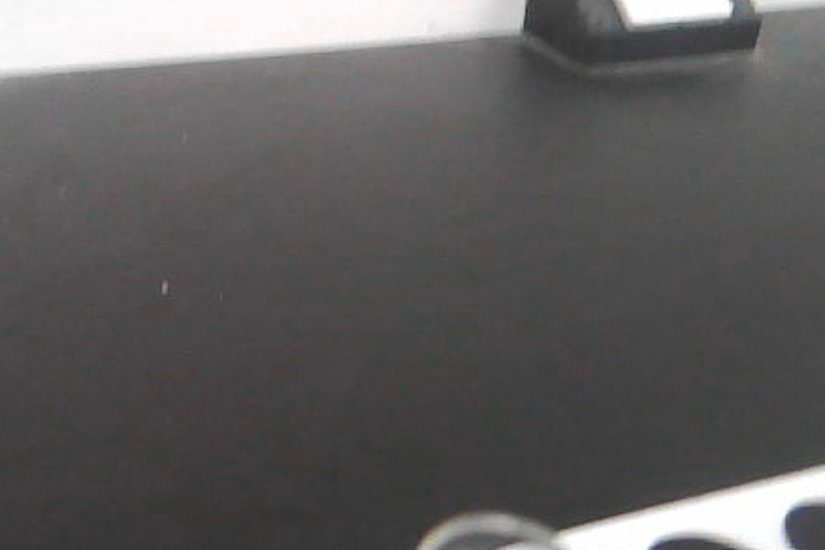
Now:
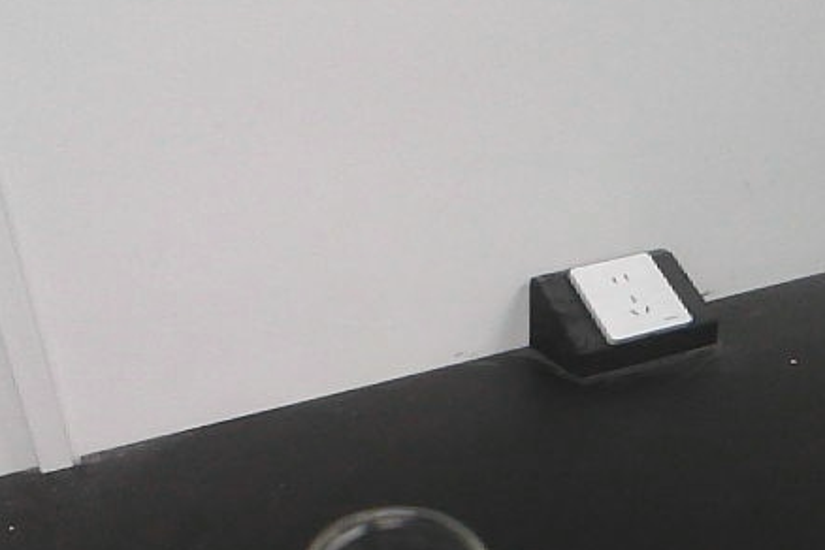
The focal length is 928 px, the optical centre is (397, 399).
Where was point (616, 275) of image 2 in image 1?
out of view
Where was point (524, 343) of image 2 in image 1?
[517, 25]
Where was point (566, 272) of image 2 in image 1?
out of view
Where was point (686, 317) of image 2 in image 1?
[724, 7]
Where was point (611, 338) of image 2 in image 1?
[630, 20]
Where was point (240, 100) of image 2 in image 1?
out of view
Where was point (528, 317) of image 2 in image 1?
out of view
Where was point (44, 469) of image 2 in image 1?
out of view
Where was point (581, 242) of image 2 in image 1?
out of view
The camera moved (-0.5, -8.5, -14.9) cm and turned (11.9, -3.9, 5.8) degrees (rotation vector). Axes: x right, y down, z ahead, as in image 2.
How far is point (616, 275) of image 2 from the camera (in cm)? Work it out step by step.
Same point in image 1: out of view, so can't triangulate
Estimated depth ≈ 84.9 cm
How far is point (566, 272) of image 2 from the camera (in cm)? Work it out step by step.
Same point in image 1: out of view, so can't triangulate
Estimated depth ≈ 85.0 cm
